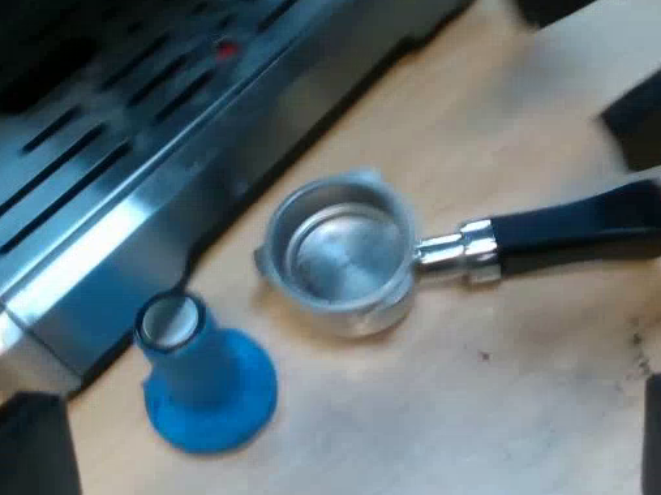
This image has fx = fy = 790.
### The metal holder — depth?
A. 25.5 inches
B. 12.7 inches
B

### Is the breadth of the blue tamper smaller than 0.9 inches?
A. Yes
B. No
B

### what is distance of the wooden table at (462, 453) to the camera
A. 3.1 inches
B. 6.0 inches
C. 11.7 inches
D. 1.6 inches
C

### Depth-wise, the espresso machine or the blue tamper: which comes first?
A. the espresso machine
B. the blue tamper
B

